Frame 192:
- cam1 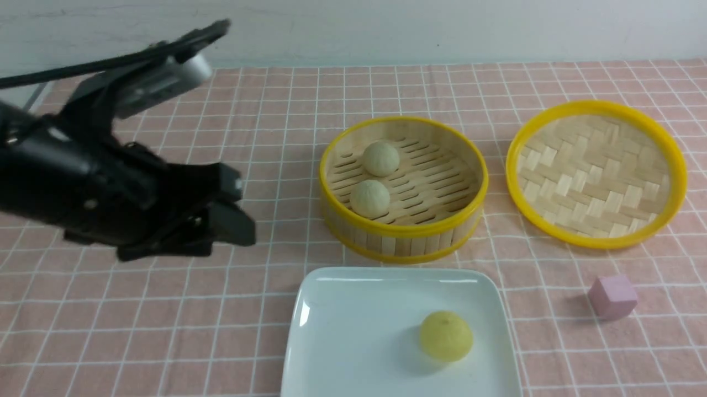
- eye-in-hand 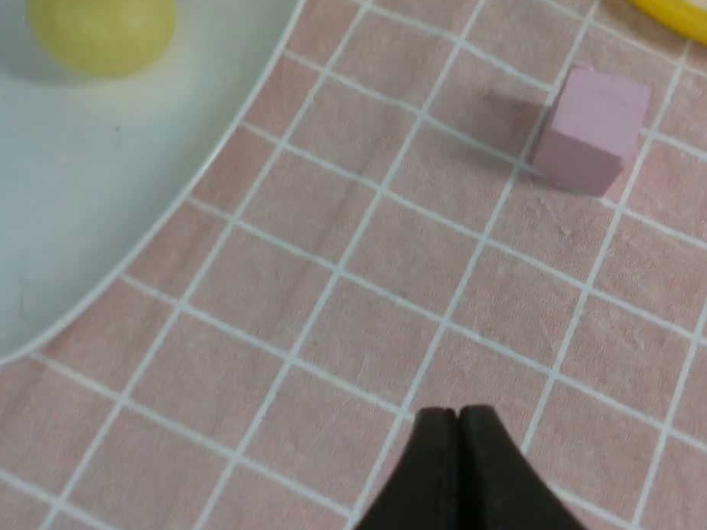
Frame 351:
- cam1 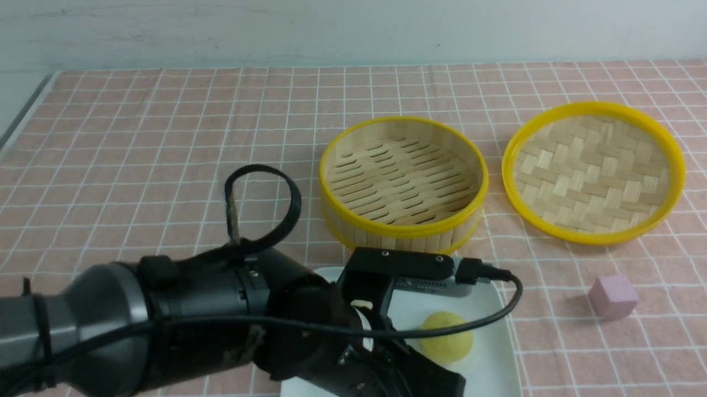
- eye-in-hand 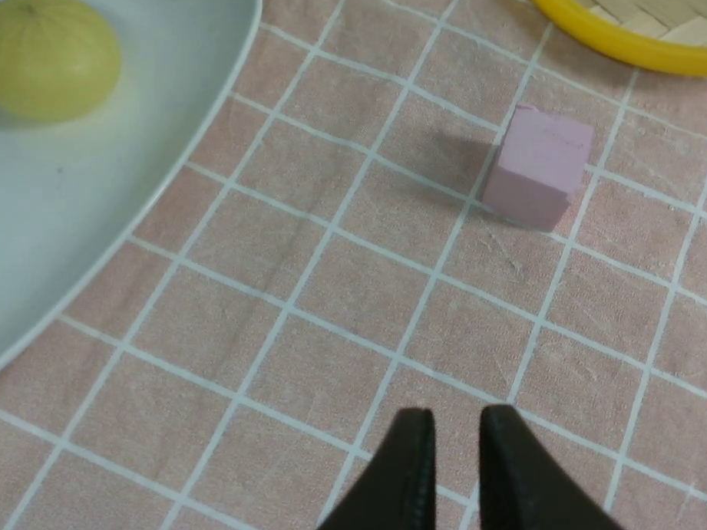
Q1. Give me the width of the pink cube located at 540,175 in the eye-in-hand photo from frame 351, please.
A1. approx. 36 mm

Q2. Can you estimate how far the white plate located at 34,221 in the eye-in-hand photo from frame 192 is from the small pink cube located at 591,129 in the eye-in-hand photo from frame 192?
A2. approx. 223 mm

